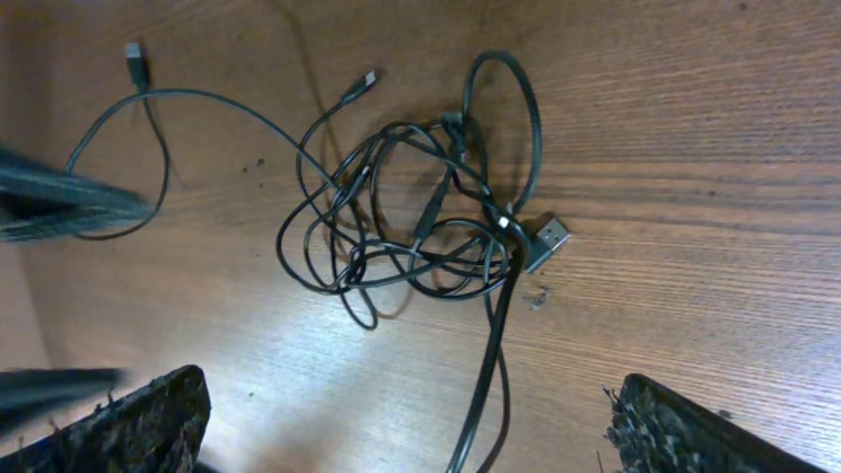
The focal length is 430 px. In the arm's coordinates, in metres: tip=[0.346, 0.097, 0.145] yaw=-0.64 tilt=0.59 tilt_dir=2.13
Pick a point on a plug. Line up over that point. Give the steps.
Plug: at (549, 237)
Spot straight below the gripper: (575, 248)
Gap right in the picture ≈ -0.014 m
Gap up in the picture ≈ 0.005 m
Picture right, in the arm's axes = (cos(yaw), sin(yaw)) = (cos(-0.64), sin(-0.64)) = (0.802, -0.597)
Picture up, in the arm's axes = (-sin(yaw), cos(yaw)) = (0.597, 0.802)
Move = gap right × picture right + gap up × picture up = -0.014 × (0.802, -0.597) + 0.005 × (0.597, 0.802) = (-0.008, 0.012) m
New position = tip + move = (0.346, 0.097) + (-0.008, 0.012) = (0.338, 0.109) m
Length of the move = √((-0.008)² + 0.012²) = 0.014 m
Lined up before moving (within 0.02 m)? 0.014 < 0.02, so yes
